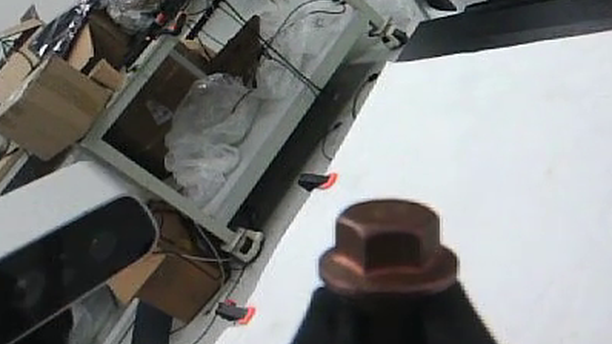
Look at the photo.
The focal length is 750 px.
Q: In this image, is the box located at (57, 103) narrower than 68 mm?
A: no
